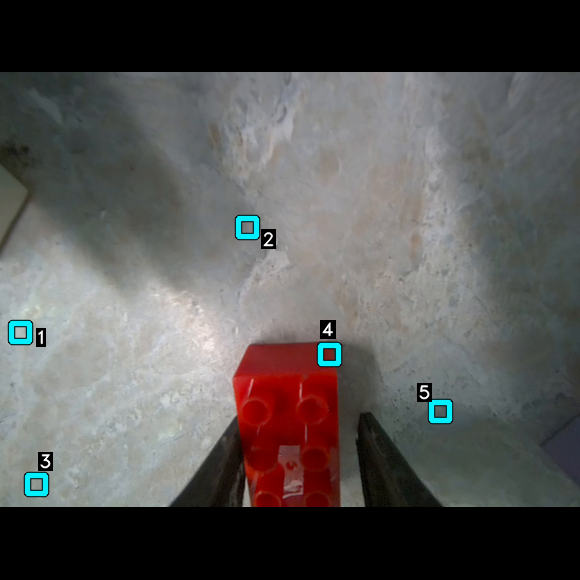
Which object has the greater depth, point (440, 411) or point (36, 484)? Point (36, 484).
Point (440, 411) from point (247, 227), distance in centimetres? 9.8 centimetres.
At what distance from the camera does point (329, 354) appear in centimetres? 8.1 centimetres.
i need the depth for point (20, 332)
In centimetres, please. 9.9 centimetres.
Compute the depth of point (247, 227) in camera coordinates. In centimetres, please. 8.4 centimetres.
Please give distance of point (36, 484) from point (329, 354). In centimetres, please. 15.1 centimetres.
